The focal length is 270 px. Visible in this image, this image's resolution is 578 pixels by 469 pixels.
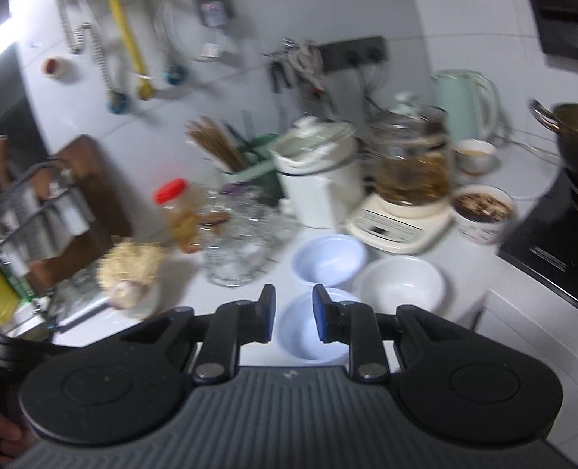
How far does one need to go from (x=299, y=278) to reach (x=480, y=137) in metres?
0.626

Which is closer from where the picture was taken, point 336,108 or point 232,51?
point 232,51

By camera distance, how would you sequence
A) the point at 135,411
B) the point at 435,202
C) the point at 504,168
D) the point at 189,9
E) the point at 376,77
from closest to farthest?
the point at 135,411 → the point at 435,202 → the point at 189,9 → the point at 504,168 → the point at 376,77

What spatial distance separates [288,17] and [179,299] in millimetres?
744

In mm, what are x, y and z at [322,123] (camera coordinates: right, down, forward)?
(66, -220, 512)

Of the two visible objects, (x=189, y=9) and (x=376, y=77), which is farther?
(x=376, y=77)

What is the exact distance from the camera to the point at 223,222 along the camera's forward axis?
452 mm

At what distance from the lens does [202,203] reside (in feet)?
1.779

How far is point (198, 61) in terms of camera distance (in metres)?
0.549

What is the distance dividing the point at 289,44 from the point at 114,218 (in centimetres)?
58.8

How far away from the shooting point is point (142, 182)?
622 mm

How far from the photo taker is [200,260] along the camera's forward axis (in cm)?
61.3

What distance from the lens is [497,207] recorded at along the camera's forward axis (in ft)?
1.291

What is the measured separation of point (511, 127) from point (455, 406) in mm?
963

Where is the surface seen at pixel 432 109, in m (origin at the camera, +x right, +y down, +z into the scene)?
(0.242, -0.209, 0.384)

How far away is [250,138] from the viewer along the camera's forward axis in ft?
2.241

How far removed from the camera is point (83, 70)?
0.434m

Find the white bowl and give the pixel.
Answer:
(399,283)
